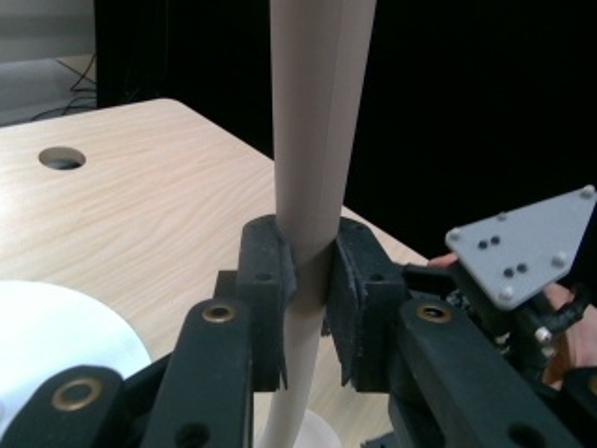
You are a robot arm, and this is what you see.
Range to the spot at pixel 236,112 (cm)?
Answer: About 138.1 cm
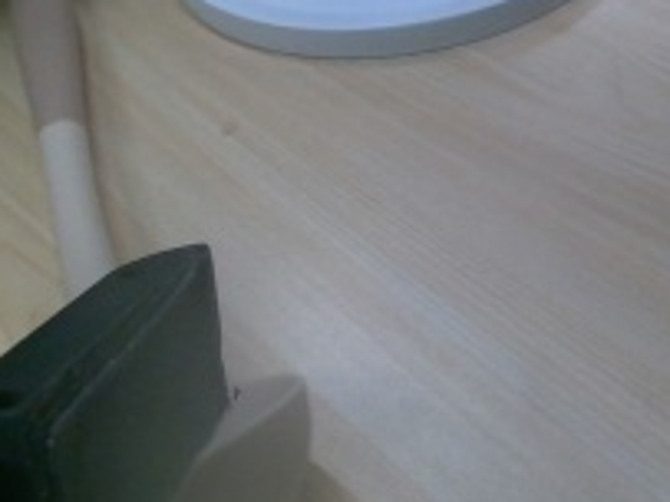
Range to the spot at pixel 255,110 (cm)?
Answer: About 25.5 cm
